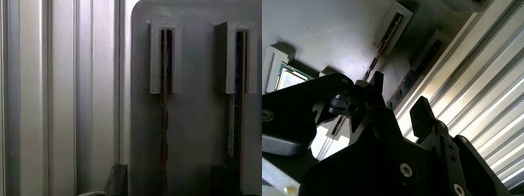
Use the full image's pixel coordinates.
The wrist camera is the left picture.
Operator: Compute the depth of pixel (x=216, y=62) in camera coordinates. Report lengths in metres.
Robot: 0.164 metres
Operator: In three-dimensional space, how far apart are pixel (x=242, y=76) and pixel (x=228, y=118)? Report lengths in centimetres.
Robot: 3.1 centimetres
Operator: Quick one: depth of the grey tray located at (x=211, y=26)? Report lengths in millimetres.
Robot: 164 millimetres
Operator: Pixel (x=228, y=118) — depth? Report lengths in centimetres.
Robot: 16.8 centimetres
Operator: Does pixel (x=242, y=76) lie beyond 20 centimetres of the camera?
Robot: no
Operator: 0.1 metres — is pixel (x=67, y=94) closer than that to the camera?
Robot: no
